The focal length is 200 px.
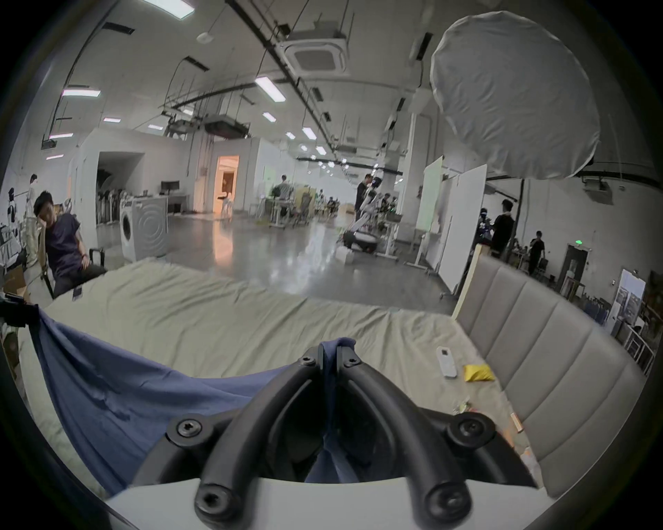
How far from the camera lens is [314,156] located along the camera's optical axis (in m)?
6.887

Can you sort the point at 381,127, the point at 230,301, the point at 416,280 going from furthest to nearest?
the point at 381,127, the point at 416,280, the point at 230,301

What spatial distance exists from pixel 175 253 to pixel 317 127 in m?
6.574

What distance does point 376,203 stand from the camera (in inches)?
143.86

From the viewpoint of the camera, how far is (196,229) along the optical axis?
13.002ft

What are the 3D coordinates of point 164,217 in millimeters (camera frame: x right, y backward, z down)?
(-2305, -2003, -658)

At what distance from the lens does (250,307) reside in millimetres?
736

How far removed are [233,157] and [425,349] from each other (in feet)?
26.485

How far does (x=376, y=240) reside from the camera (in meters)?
3.845

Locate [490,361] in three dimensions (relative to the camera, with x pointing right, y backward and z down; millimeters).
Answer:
(583, -506, 352)

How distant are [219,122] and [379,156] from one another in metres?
5.913

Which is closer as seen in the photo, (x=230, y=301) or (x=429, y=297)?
(x=230, y=301)

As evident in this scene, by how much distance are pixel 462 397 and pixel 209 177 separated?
859.5 cm

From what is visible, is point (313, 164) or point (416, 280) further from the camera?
point (313, 164)

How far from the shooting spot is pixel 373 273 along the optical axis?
9.344 feet

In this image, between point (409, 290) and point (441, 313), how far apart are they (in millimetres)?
596

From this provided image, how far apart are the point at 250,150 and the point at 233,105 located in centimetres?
191.6

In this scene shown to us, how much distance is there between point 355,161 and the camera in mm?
6934

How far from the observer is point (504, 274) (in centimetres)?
54.9

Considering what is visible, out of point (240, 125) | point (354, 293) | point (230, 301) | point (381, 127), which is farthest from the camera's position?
point (381, 127)

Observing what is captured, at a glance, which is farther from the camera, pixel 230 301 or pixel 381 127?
pixel 381 127

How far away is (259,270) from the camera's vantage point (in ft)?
7.699

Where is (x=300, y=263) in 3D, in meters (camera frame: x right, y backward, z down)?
(-0.452, -2.782, -0.021)
